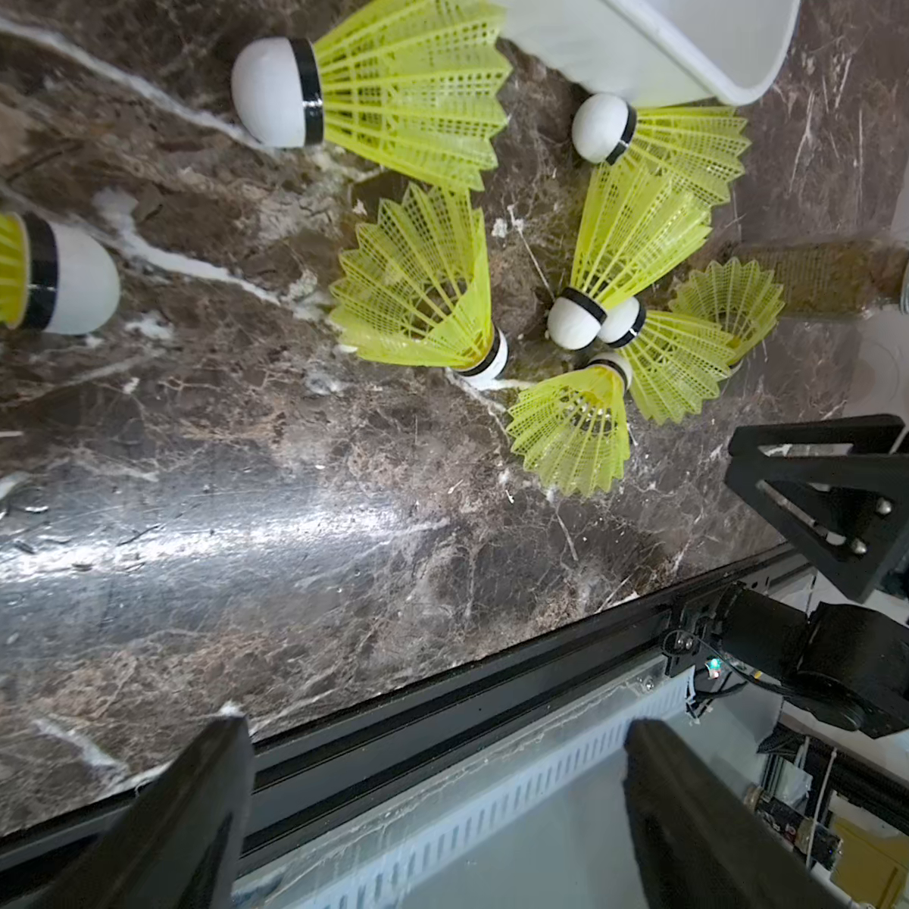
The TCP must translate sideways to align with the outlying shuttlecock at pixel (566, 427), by 70 millimetres right.
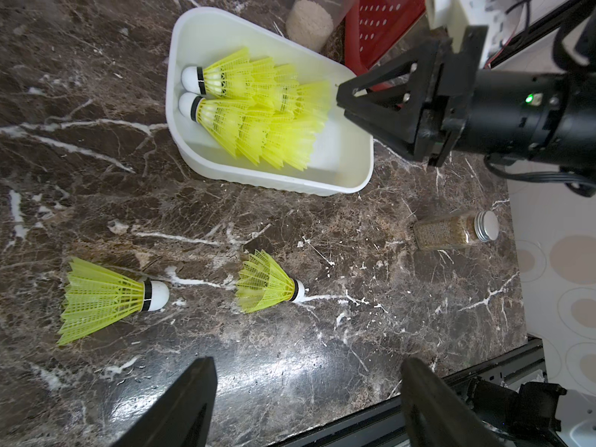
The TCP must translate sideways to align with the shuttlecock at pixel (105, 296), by 163 millimetres left.
